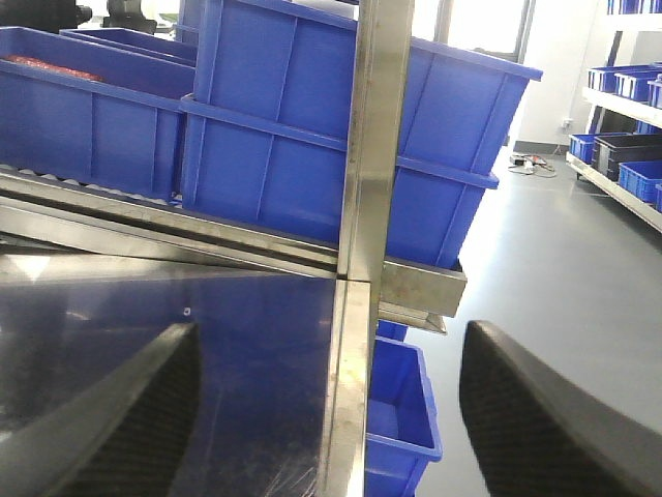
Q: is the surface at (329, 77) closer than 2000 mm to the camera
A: Yes.
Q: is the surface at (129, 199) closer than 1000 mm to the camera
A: Yes.
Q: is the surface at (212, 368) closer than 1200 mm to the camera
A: Yes.
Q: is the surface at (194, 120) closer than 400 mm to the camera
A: No.
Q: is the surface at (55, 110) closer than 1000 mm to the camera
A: Yes.
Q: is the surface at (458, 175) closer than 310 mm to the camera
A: No.
